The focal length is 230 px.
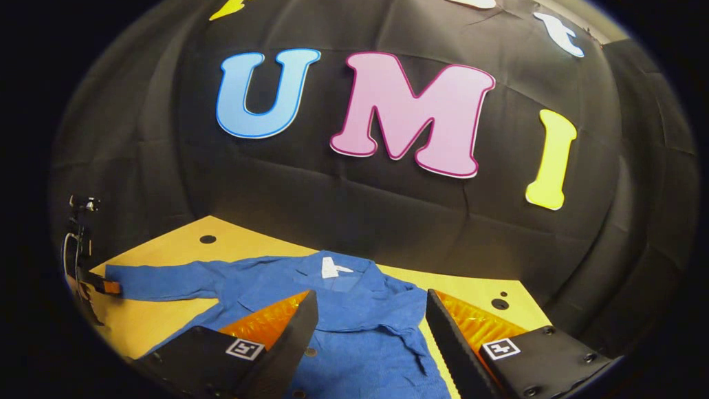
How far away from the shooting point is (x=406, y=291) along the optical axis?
0.46 meters

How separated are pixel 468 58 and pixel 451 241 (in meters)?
0.57

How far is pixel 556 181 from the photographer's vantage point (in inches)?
16.86

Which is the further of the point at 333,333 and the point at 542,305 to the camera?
the point at 542,305

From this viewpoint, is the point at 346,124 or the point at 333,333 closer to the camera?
the point at 333,333

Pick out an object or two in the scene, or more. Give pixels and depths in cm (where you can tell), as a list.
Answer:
- blue button-up shirt [369,355]: 26.9 cm
- wooden table [135,320]

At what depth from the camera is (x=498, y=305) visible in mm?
423

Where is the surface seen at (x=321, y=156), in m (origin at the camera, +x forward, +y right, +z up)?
(0.541, -0.084, 0.122)

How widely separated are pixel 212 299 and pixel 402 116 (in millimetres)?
612

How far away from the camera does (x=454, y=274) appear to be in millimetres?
576

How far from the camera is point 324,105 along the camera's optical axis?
1.642ft

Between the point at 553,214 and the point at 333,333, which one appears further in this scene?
the point at 553,214

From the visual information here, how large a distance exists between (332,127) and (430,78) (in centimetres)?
28.0

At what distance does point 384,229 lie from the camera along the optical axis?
57.0cm

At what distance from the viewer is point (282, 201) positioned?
23.72 inches

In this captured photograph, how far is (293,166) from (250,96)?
11.06 inches

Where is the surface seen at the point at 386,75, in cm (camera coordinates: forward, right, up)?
(44.4, 7.1, 33.7)

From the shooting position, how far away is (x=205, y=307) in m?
0.30
